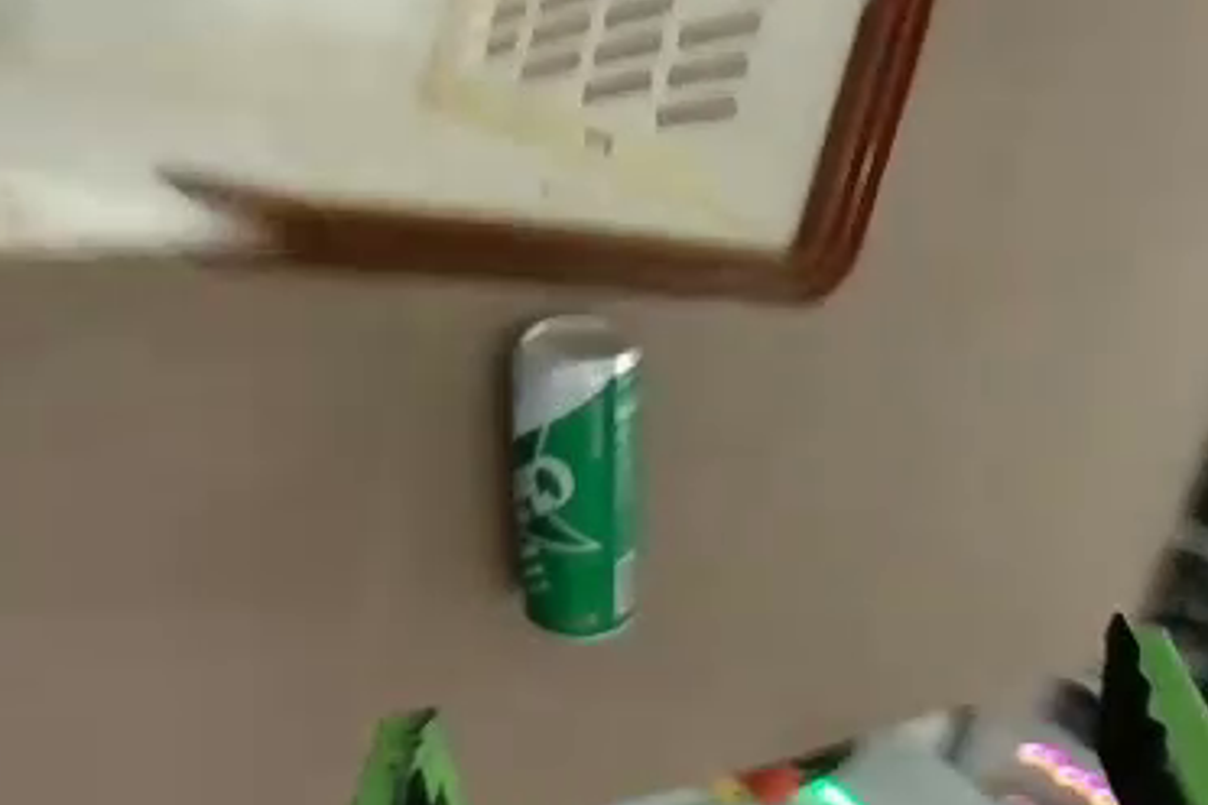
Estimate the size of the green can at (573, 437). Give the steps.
True span ~ 13.9 cm
Endpoints: (573, 316), (573, 637)
Apparent span = 637 - 316 = 321 px
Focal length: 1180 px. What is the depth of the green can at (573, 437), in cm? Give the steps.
Depth = focal length * true span / apparent span = 1180 * 13.9 / 321 = 51.1 cm
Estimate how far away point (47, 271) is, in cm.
34.3
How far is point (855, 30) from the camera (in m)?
0.27
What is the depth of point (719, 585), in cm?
62.5
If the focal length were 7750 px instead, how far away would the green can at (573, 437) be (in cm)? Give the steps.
Depth = focal length * true span / apparent span = 7750 * 13.9 / 321 = 335.6 cm
